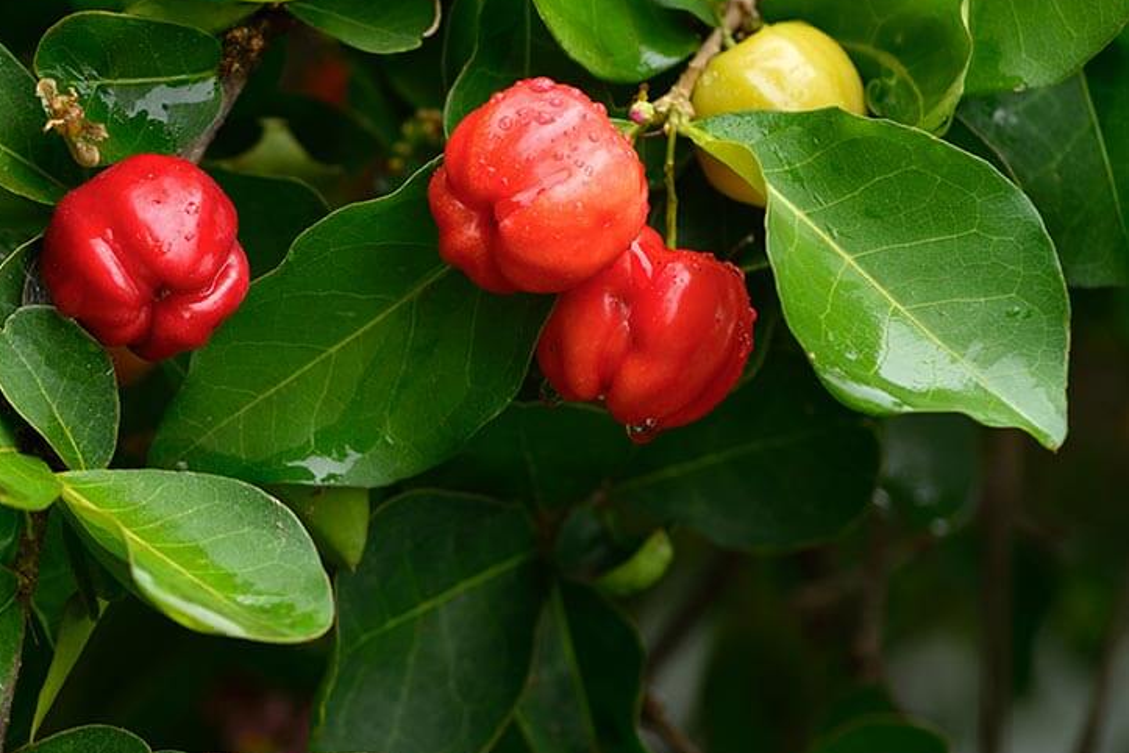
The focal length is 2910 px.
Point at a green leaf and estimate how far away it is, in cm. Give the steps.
Pixel: (353, 360)
Opposite edges: (150, 456), (536, 305)
Size in the image = sqrt((536 - 150)**2 + (456 - 305)**2) = 414 px
Actual size ~ 4.2 cm
Depth = focal length * actual size / size in the image = 2910 * 4.2 / 414 = 29.5 cm
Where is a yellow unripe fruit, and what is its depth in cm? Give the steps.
Pixel: (775, 88)
Opposite edges: (701, 160), (831, 38)
Size in the image = sqrt((831 - 701)**2 + (160 - 38)**2) = 178 px
Actual size ~ 1.8 cm
Depth = focal length * actual size / size in the image = 2910 * 1.8 / 178 = 29.4 cm
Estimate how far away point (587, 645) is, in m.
0.353
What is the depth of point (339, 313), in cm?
29.5
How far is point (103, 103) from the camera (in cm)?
29.8
